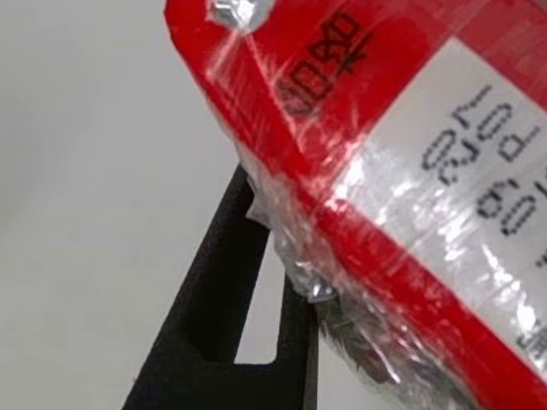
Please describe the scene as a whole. A glossy plastic package with red and white areas and dark dotted printing fills the upper right of the view, and its edge is clear and crinkled. A black gripper part with an opening in it extends up from the bottom. The background is a plain, pale grey surface.
Estimate the distance between the camera and the spot at pixel x=62, y=329. A rough figure will do. Use a full sentence. From the viewpoint of this photo, the spot at pixel x=62, y=329 is 19 cm away.
The point at pixel x=490, y=122: more than 10 cm from the lens or not? Reply YES or NO. NO.
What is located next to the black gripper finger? A shiny plastic package is next to the black gripper finger.
Could you check if the spot at pixel x=488, y=146 is closer to the camera than 10 cm? Reply YES or NO. YES.
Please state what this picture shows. The picture shows a close view of a shiny red and white plastic package beside a black gripper finger, against a plain light grey background.
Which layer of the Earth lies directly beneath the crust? The mantle
